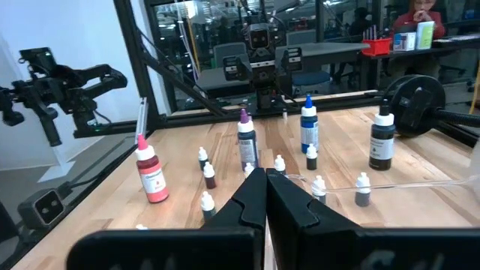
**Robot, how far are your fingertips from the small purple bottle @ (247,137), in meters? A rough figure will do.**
The fingertips are 0.33m from the small purple bottle @ (247,137).

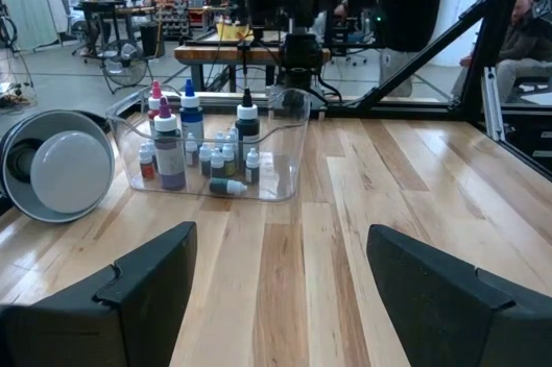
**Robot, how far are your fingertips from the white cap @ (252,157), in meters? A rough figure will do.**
The fingertips are 0.30m from the white cap @ (252,157).

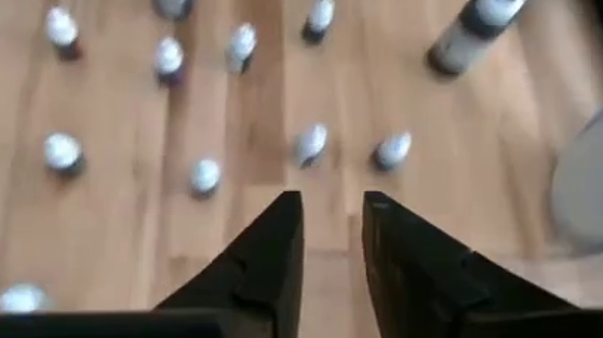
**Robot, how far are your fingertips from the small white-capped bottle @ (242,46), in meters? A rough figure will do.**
The fingertips are 0.25m from the small white-capped bottle @ (242,46).

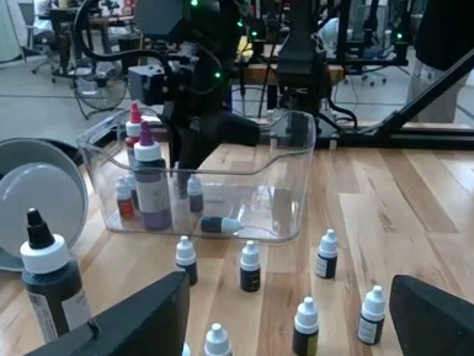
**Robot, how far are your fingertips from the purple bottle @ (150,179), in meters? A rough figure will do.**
The fingertips are 0.35m from the purple bottle @ (150,179).

